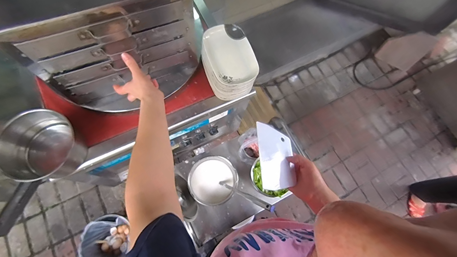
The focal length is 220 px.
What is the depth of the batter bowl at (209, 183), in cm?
86.4
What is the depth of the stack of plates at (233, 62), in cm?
64.5
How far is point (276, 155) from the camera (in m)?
0.477
